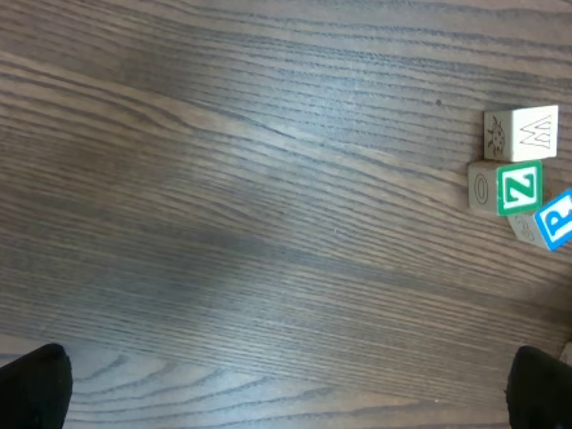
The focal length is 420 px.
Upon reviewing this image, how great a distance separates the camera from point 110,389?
10.49 inches

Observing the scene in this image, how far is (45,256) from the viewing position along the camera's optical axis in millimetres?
244

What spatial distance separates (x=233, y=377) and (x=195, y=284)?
7.1cm

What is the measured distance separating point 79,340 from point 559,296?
335 mm

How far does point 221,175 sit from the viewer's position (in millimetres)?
251

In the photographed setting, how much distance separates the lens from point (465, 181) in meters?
0.278

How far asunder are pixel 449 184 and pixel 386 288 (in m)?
0.081

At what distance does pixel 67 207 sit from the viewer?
24.0cm

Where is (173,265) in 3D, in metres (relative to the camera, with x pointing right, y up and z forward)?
(-0.069, -0.031, 0.257)

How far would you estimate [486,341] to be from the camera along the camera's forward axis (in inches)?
12.04

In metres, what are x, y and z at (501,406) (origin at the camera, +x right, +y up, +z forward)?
(0.167, -0.148, 0.320)

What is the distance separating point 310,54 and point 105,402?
0.253 metres

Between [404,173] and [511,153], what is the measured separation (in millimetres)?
62

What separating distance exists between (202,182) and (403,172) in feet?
0.416

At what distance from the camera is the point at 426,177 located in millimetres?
273

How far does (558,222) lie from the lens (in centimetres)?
26.0

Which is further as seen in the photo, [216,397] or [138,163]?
[216,397]

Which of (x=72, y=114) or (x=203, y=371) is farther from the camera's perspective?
(x=203, y=371)

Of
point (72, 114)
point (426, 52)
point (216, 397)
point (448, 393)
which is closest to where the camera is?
point (72, 114)

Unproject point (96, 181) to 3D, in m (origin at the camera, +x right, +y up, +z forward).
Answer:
(-0.109, 0.019, 0.240)

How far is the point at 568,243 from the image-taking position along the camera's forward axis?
0.985 ft

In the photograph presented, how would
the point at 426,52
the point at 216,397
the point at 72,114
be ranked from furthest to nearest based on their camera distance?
the point at 216,397
the point at 426,52
the point at 72,114
